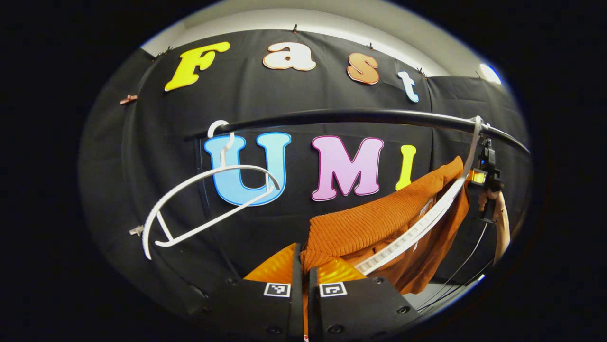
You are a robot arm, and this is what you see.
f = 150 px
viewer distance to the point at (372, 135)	24 inches
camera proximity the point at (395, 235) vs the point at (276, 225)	the point at (395, 235)
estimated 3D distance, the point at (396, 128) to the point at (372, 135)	7 inches
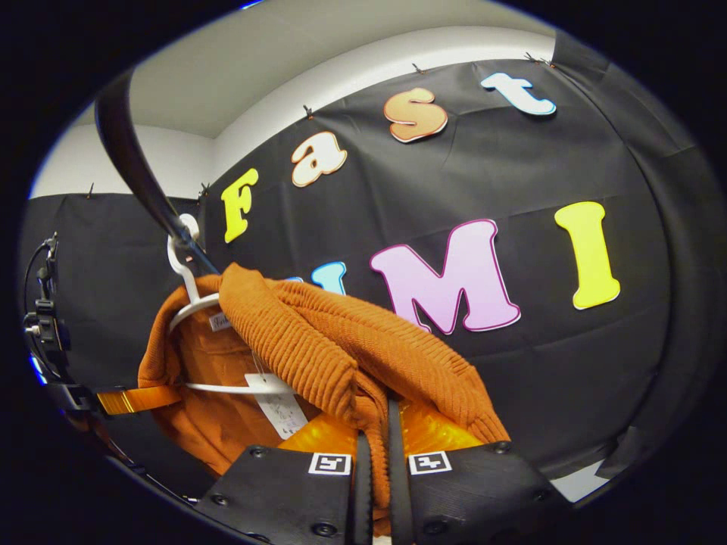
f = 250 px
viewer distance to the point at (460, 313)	22 inches
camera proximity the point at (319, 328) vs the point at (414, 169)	the point at (319, 328)
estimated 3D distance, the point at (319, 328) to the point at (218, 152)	90 inches
